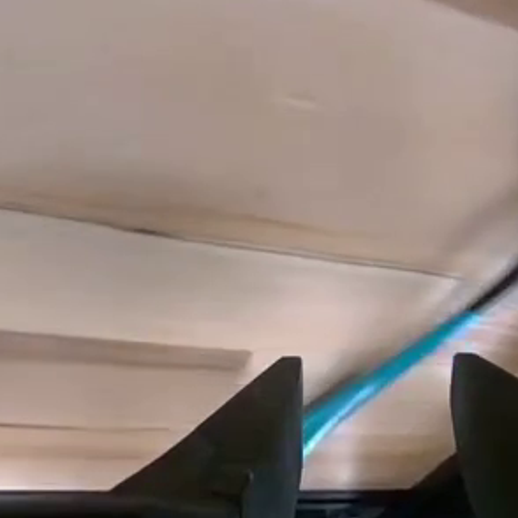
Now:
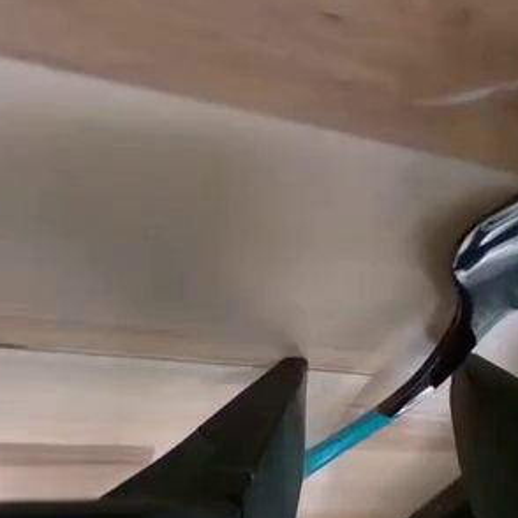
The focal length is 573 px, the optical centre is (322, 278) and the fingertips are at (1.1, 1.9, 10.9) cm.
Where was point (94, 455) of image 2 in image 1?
[197, 359]
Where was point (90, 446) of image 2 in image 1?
[195, 349]
